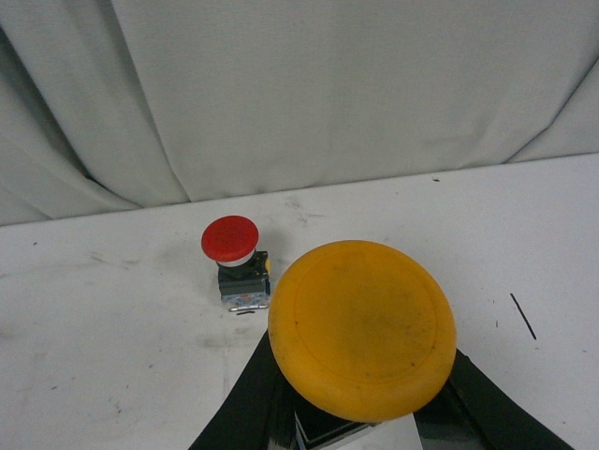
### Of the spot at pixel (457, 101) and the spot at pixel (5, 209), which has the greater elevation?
the spot at pixel (457, 101)

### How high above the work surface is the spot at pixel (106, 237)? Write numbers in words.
zero centimetres

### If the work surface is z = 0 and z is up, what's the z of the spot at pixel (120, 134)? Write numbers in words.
ten centimetres

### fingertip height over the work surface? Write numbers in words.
seventeen centimetres

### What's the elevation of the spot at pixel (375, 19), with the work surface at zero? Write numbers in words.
sixteen centimetres

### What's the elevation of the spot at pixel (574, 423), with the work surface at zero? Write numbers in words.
zero centimetres

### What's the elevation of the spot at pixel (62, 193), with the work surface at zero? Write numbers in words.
four centimetres

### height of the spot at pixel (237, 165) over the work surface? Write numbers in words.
five centimetres

